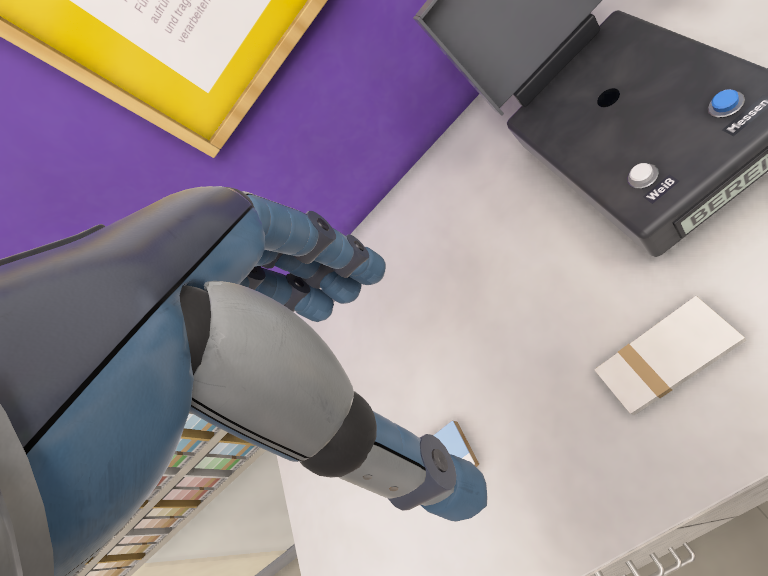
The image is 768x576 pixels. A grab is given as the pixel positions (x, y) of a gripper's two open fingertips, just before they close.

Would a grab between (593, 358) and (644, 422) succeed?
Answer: No

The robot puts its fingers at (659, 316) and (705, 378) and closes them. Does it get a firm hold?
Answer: Yes

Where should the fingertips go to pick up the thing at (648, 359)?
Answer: [[637, 328], [697, 389]]

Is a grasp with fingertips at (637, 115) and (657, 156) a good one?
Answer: No

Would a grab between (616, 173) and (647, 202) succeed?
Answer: No

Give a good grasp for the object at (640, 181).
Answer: [[635, 161], [652, 193]]

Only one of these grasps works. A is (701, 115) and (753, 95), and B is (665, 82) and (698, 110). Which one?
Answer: A

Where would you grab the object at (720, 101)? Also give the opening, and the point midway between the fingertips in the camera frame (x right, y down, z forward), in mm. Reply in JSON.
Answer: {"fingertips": [[700, 119], [754, 89]], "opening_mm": 44, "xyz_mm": [319, -170, 416]}

